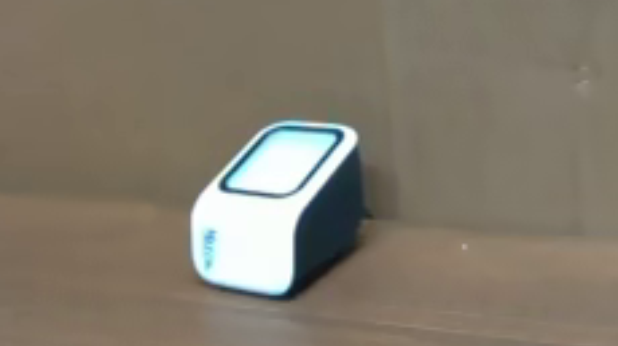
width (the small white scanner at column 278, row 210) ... 12.8 centimeters
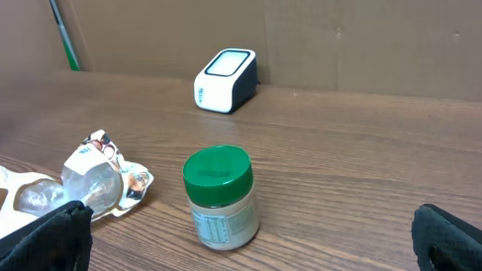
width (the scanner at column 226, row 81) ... 12.5 centimeters
